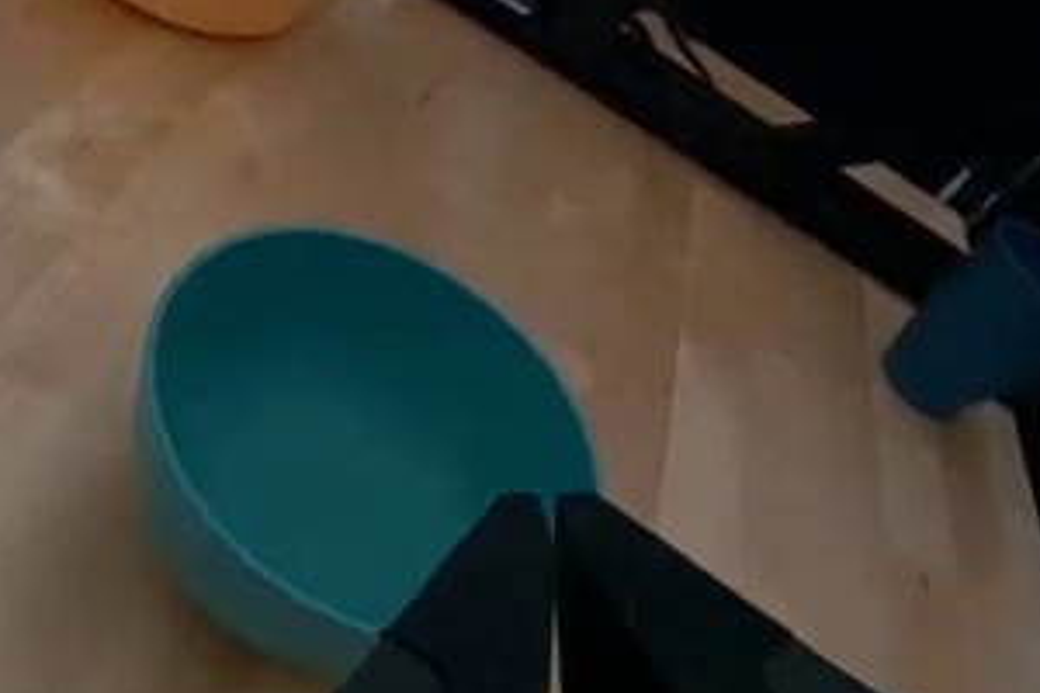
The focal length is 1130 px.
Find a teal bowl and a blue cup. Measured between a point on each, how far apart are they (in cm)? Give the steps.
Teal bowl: pixel (355, 403), depth ≈ 39.2 cm
Blue cup: pixel (1010, 317), depth ≈ 60.2 cm
Gap across the image ≈ 33.9 cm
Depth gap = 60.2 - 39.2 = 21.0 cm
Straight-line distance = √(gap across the image² + depth gap²) = √(33.9² + 21.0²) = 39.9 cm
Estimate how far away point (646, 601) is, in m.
0.080
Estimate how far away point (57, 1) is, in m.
0.502
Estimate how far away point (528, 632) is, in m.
0.074
